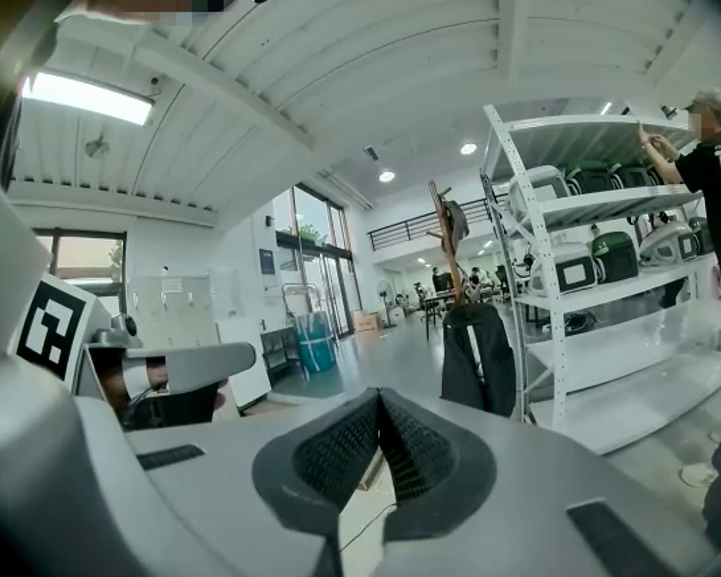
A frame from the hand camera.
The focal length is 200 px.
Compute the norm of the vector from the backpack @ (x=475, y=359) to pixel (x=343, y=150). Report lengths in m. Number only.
2.07
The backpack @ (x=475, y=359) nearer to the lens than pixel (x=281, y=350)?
Yes
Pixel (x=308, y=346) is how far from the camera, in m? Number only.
2.95
